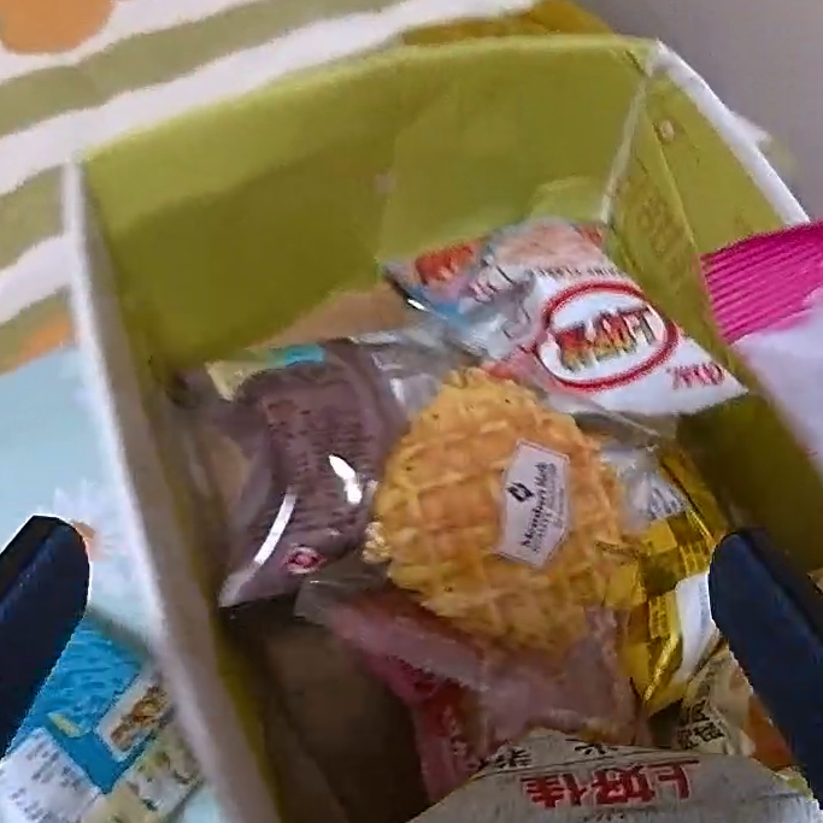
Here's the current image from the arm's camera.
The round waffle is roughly 8.0 cm across.
